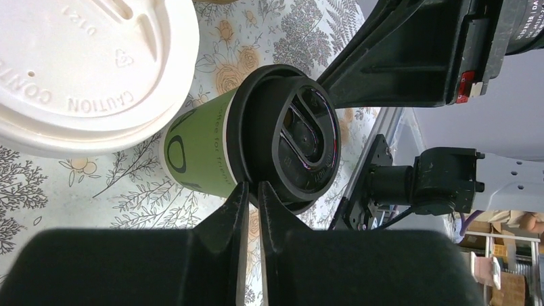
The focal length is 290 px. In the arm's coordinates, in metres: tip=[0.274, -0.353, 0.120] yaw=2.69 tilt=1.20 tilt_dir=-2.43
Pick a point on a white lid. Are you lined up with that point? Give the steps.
White lid: at (80, 74)
Spot straight below the gripper: (209, 184)
Offset right in the picture: about -0.084 m
Offset up in the picture: about 0.031 m
Picture right, in the arm's axes = (cos(yaw), sin(yaw)) = (cos(2.69), sin(2.69)) = (-0.900, 0.436)
Picture up, in the arm's axes = (-sin(yaw), cos(yaw)) = (-0.436, -0.900)
Move = offset right * picture right + offset up * picture up = -0.084 * (-0.900, 0.436) + 0.031 * (-0.436, -0.900) = (0.062, -0.065) m
New position = tip + move = (0.274, -0.353) + (0.062, -0.065) = (0.336, -0.418) m
Length of the move = sqrt(0.062^2 + (-0.065)^2) = 0.090 m
Lined up (within 0.02 m)? 0.090 >= 0.02, so no
